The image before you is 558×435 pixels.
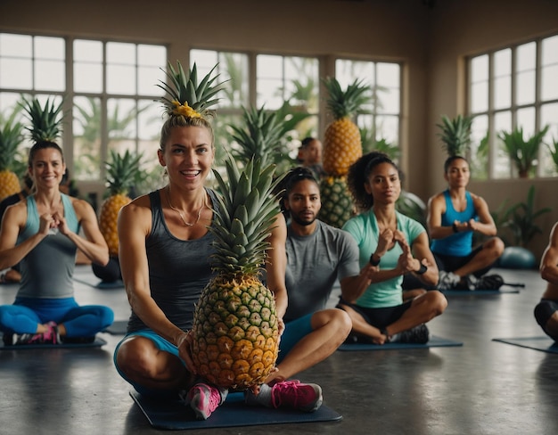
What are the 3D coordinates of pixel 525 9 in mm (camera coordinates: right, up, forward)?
(3827, 3232, 12672)

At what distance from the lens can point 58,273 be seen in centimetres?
463

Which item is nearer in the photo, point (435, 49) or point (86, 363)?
point (86, 363)

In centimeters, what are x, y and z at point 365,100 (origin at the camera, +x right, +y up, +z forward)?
(84, 115, 802)

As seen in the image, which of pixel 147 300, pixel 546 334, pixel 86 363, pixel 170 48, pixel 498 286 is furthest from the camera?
pixel 170 48

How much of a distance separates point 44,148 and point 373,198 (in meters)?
1.93

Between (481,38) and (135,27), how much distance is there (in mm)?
5813

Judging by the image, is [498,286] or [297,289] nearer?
[297,289]

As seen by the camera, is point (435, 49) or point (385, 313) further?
point (435, 49)

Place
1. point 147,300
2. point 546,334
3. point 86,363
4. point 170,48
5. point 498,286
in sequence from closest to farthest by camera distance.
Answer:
1. point 147,300
2. point 86,363
3. point 546,334
4. point 498,286
5. point 170,48

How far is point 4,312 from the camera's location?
4508 mm

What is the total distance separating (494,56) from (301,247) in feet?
34.0

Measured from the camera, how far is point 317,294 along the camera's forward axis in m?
4.35

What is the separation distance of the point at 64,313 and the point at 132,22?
962 centimetres

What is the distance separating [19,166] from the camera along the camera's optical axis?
1111 centimetres

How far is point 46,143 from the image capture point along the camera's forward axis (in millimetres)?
4652

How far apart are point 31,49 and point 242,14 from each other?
361cm

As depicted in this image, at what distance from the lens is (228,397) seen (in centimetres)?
337

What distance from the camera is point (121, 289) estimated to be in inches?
320

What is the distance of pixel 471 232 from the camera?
8312mm

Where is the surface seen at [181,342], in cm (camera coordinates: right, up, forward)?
(-34, -44, 286)

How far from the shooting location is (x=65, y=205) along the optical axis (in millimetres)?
4664

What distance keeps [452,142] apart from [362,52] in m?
6.58
